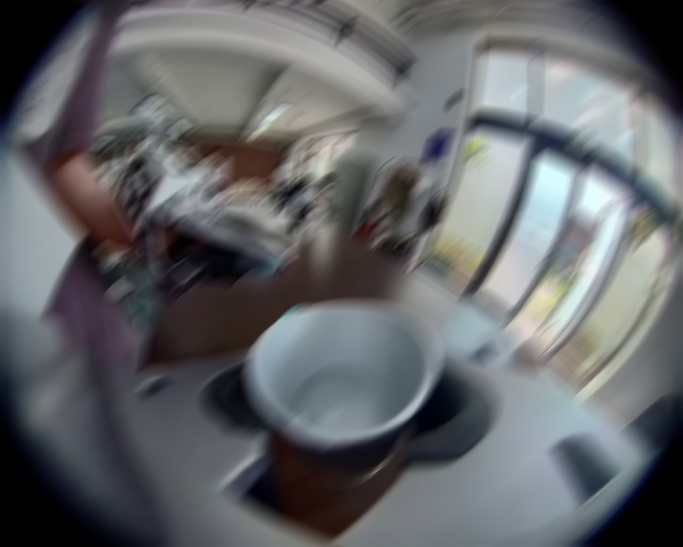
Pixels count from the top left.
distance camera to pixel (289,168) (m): 5.6
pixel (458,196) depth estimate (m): 2.0
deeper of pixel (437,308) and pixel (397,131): pixel (397,131)
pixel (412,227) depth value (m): 2.4
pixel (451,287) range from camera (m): 2.3
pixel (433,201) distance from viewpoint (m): 1.8
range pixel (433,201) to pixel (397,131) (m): 1.6
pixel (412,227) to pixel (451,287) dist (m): 1.2
